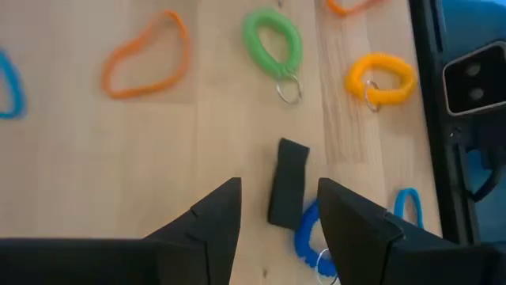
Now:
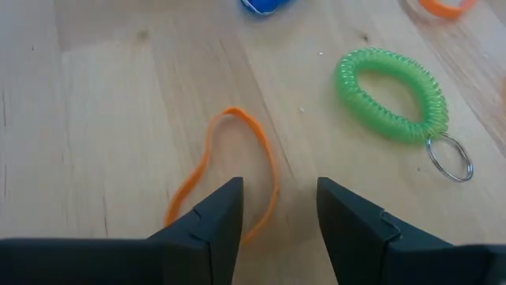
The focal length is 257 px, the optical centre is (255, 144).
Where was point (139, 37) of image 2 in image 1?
out of view
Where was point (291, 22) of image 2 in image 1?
out of view
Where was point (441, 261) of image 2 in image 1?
on the gripper
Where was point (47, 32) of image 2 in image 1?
out of view
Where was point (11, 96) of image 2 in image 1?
out of view
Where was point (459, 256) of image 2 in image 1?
on the gripper
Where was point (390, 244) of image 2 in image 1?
on the gripper
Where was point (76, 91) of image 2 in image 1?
out of view
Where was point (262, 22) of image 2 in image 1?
out of view
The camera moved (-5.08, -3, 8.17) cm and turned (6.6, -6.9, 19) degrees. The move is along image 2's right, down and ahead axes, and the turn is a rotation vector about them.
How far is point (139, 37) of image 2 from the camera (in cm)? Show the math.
Match in image 1: out of view, so can't triangulate
Depth ≈ 12.9 cm
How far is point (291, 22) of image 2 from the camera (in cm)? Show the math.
Match in image 1: out of view, so can't triangulate
Depth ≈ 13.1 cm
